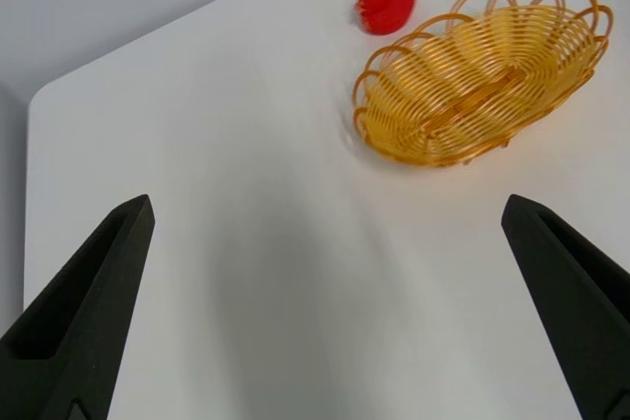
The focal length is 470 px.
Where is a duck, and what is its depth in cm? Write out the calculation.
Pixel: (384, 6)
Edges: (356, 4), (411, 13)
Size in the image = sqrt((411 - 356)^2 + (13 - 4)^2) = 56 px
Physical size: about 5.0 cm
Depth = focal length * physical size / size in the image = 470 * 5.0 / 56 = 42.0 cm
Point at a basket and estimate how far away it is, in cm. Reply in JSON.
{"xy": [480, 73], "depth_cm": 35.2}
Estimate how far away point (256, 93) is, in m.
0.435
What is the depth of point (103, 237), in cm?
10.0
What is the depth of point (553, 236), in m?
0.099
